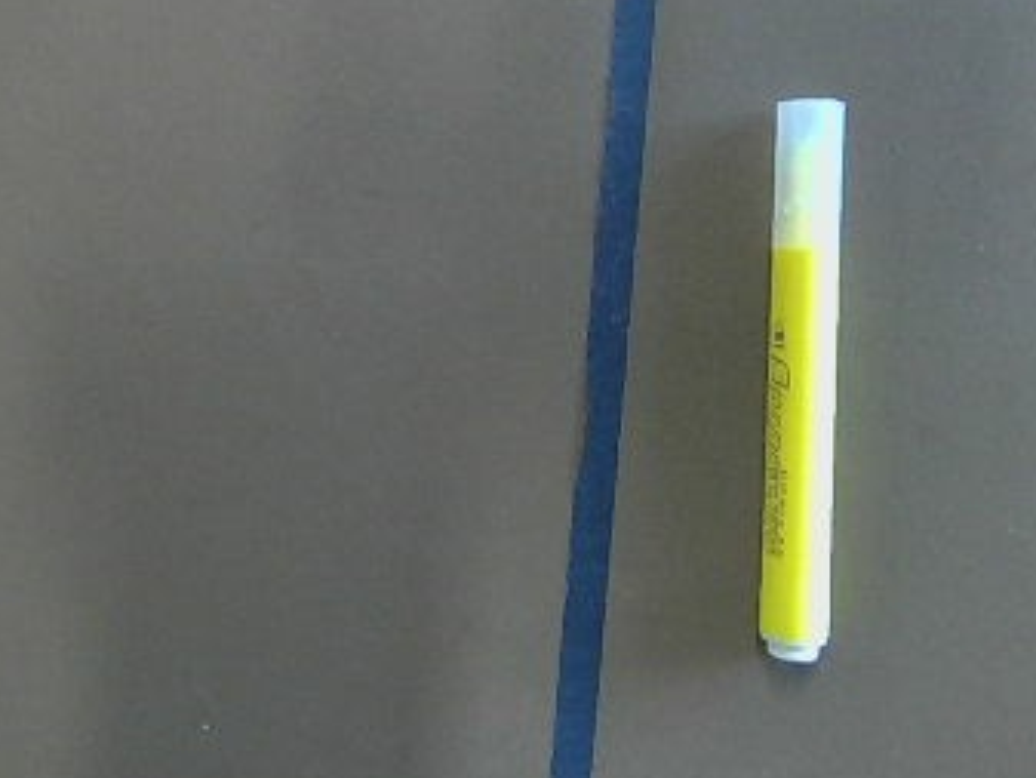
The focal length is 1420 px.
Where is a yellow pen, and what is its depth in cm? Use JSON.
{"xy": [794, 579], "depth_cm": 33.4}
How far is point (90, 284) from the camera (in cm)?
37.4
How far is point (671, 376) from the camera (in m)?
0.351
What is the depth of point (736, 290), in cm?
35.0
